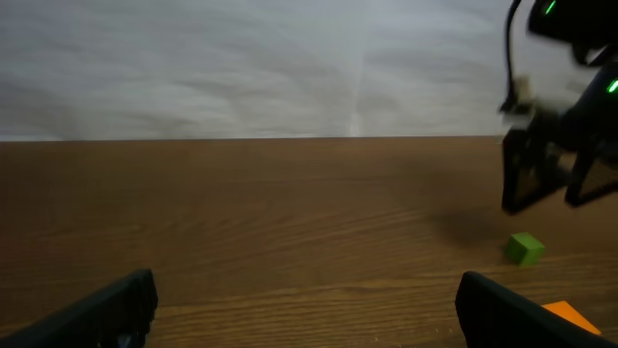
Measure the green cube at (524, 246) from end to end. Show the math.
True span ≈ 4.0 cm
Endpoints: (516, 264), (531, 235)
Apparent span = sqrt((531 - 516)^2 + (264 - 235)^2) = 33 px
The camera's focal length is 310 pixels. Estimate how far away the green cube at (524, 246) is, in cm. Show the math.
Depth = focal length * true span / apparent span = 310 * 4.0 / 33 = 37.6 cm
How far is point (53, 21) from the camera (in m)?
0.478
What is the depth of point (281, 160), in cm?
56.6
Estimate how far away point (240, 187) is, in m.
0.480
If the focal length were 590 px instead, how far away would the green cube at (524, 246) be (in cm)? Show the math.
Depth = focal length * true span / apparent span = 590 * 4.0 / 33 = 71.5 cm
